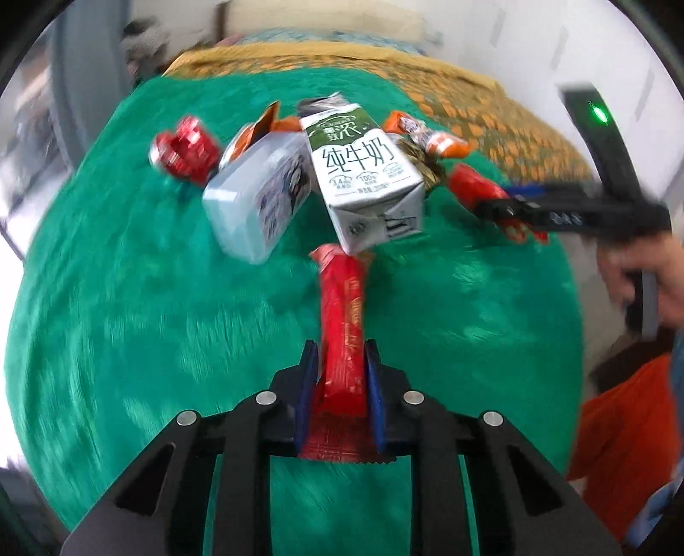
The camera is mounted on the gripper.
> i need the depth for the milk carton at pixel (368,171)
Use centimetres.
13.7 centimetres
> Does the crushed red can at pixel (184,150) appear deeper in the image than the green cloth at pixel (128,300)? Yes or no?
yes
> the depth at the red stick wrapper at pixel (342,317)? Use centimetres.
12.4 centimetres
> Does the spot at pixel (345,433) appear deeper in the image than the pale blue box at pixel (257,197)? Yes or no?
no
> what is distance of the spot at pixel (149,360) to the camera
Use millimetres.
129 millimetres
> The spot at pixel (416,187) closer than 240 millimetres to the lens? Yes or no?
yes
